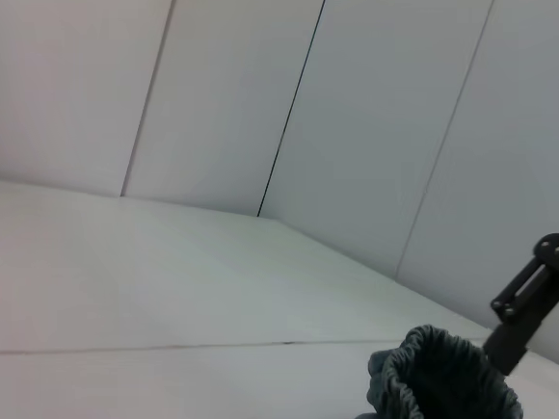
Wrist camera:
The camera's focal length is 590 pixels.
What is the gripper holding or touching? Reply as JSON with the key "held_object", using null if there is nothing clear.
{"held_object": "dark, gathered fabric-like item"}
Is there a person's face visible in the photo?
No, there isn't.
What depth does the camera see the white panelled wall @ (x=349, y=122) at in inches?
~48.1 in
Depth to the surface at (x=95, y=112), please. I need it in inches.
~39.7 in
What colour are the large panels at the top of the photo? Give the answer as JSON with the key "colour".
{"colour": "white"}
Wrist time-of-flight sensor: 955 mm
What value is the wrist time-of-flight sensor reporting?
955 mm
